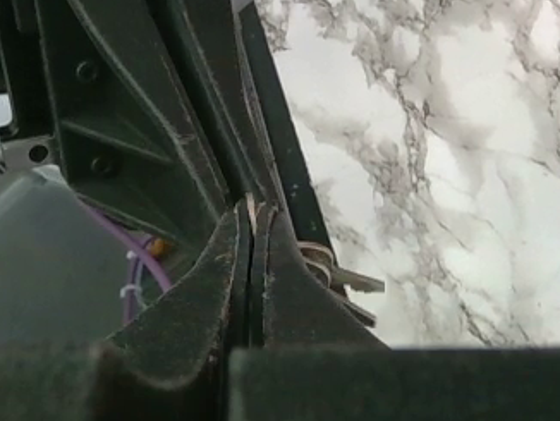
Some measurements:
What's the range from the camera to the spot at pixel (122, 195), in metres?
0.203
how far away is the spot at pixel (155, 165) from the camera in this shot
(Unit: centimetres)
19.0
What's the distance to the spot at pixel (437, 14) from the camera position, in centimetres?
49.2
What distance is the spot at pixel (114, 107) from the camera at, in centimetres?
19.4
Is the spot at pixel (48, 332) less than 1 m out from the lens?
Yes.
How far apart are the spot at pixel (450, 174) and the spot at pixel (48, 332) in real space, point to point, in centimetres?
42.2
